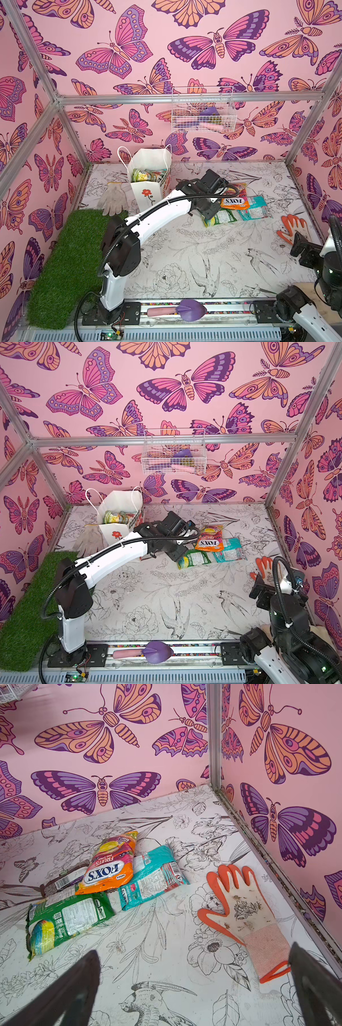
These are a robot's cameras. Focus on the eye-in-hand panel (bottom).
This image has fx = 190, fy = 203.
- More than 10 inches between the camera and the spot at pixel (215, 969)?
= yes
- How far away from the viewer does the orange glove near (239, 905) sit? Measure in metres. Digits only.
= 0.365
